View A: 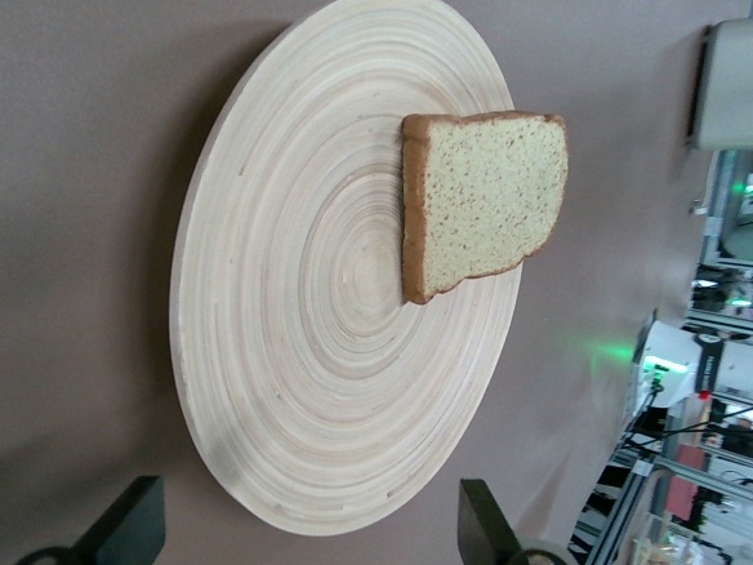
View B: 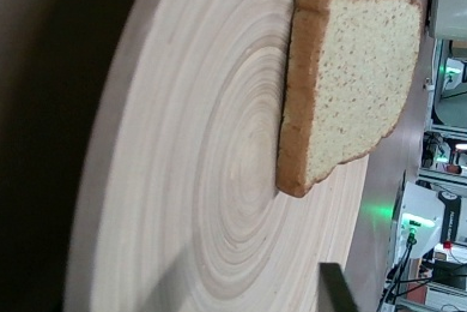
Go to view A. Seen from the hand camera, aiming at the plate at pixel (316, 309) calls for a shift up.
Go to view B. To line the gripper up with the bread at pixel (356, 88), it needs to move 8 cm to the right.
